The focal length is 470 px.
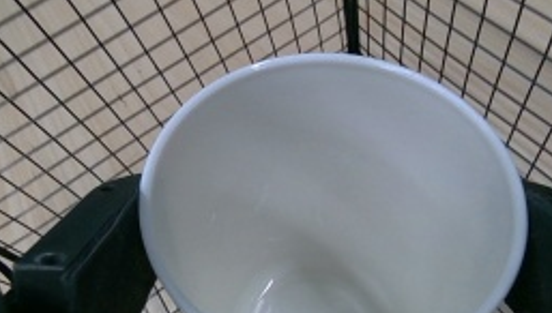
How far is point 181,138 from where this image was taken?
0.294ft

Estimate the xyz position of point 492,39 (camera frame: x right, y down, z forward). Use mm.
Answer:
(117, -63, 252)

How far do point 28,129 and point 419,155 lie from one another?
0.262 meters

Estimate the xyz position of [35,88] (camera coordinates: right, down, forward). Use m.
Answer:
(-0.157, -0.044, 0.304)

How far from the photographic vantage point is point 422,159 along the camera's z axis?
9.8cm

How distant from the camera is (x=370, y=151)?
107 mm

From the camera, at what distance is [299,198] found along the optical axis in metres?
0.124

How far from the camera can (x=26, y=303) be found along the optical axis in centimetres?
6.1

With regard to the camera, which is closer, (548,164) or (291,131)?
(291,131)

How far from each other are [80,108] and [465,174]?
255 millimetres

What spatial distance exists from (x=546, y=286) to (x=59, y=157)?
10.18 inches

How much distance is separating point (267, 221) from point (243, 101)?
4.0 centimetres

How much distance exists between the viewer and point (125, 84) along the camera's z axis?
29.2cm

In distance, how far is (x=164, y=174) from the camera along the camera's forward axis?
86 mm

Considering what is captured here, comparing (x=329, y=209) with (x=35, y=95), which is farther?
(x=35, y=95)

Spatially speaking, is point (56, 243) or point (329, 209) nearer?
point (56, 243)

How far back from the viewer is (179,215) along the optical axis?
0.301ft
